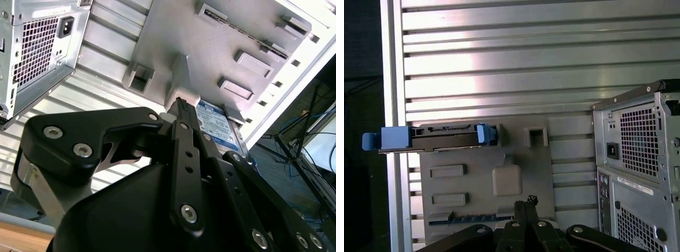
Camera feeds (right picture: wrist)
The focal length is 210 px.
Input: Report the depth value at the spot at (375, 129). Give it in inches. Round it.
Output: 45 in
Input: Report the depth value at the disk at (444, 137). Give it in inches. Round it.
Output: 8 in
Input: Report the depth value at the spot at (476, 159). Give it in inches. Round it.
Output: 14 in
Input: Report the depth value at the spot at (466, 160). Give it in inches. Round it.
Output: 13 in
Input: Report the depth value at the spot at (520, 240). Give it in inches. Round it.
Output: 4 in
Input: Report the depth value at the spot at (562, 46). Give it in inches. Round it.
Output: 14 in
